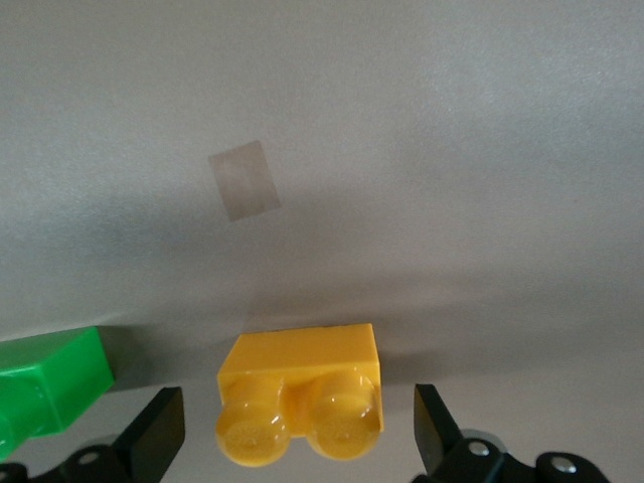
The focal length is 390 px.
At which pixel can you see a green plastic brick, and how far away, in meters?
(45,392), 0.150 meters

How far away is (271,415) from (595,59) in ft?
0.615

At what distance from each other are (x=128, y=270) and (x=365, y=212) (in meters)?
0.112

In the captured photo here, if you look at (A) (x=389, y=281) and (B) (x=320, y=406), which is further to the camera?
(A) (x=389, y=281)

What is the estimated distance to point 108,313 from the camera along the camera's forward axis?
18.4 cm

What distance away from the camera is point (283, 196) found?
0.171 m

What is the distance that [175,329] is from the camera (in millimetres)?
185

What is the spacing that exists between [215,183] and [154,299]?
6.2 cm

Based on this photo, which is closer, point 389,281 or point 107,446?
point 107,446

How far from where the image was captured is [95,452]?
0.343 feet

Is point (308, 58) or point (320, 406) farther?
point (308, 58)

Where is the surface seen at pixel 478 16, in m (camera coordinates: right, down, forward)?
(0.061, -0.092, 0.155)

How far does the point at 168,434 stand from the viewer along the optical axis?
0.137 m

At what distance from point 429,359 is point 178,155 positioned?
14.7cm

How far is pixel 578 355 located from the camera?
0.600 ft

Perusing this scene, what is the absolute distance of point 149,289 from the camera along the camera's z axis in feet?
0.594

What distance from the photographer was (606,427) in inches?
7.47

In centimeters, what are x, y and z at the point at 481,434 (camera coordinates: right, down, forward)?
(7.5, 9.1, 18.7)
